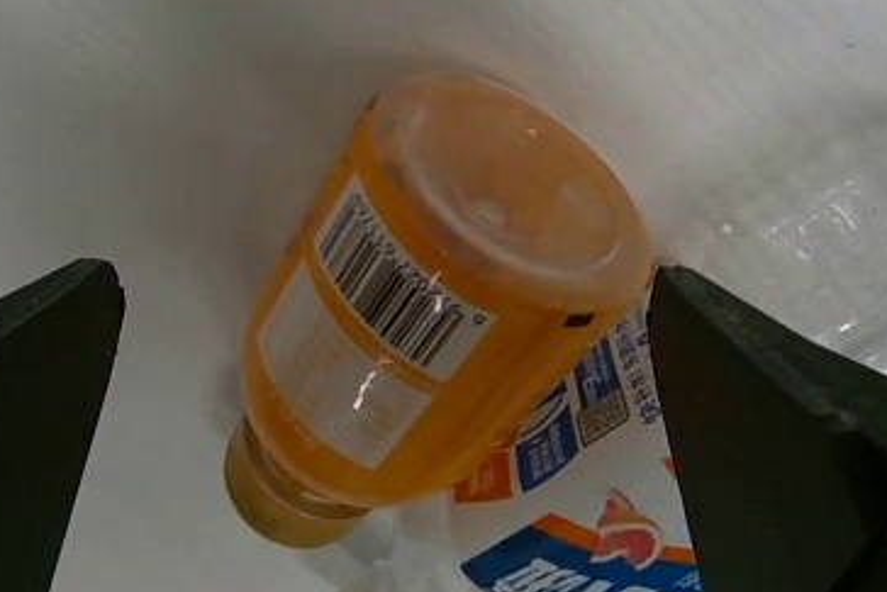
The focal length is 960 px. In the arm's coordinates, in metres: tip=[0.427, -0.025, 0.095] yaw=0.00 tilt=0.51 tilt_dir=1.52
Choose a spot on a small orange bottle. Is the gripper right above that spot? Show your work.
Small orange bottle: pixel (432, 291)
Going straight down, the gripper lands at: (379, 239)
Offset right in the image: about 0.009 m
Offset up in the image: about -0.007 m
Image right, in the arm's axes = (cos(yaw), sin(yaw)) = (cos(0.00), sin(0.00)) = (1.000, 0.000)
Image up, in the arm's axes = (-sin(yaw), cos(yaw)) = (0.000, 1.000)
Move = offset right * image right + offset up * image up = 0.009 * (1.000, 0.000) + (-0.007) * (0.000, 1.000) = (0.009, -0.007) m
Goal = tip + move = (0.427, -0.025) + (0.009, -0.007) = (0.436, -0.032) m
Distance to move = sqrt(0.009^2 + (-0.007)^2) = 0.011 m
Lined up (within 0.02 m)? 0.011 < 0.02, so yes
